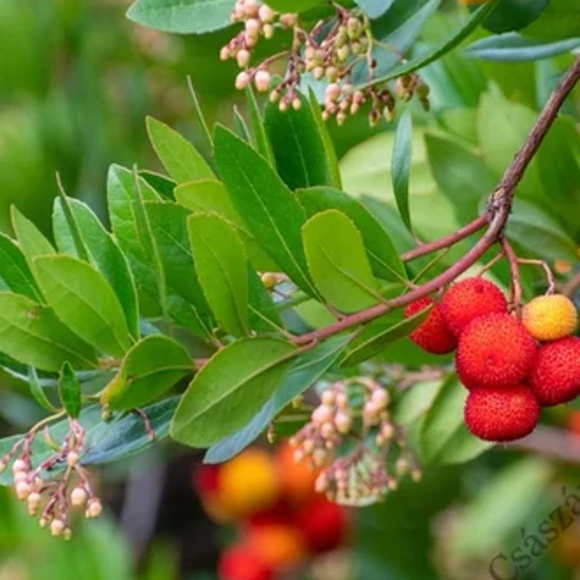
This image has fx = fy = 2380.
depth of the red fruit @ (494, 352)
Roughly is fine. Tell me briefly. Roughly 583 millimetres from the viewpoint.
Please tell me the depth of the flower cluster @ (315, 60) as seen from the camera. Roughly is fine. Tell me briefly. 622 millimetres.
Say the depth of the cluster of red berries @ (507, 355). Roughly is fine. Tell me briefly. Looks like 583 millimetres.
What's the camera depth reading for the green leaf @ (97, 440)? Roughly is fine. Tell me briefly. Somewhere near 606 millimetres.
If I'm looking through this camera, how far away is the glossy green leaf @ (222, 271)? Roughly is fine. Tell me briefly. 593 millimetres.
From the camera, how far is the spot at pixel (41, 477)? Roughly is fine. Tell me briefly. About 596 millimetres.
Does the spot at pixel (447, 313) lie beyond 1000 millimetres of the camera? (Y/N) N
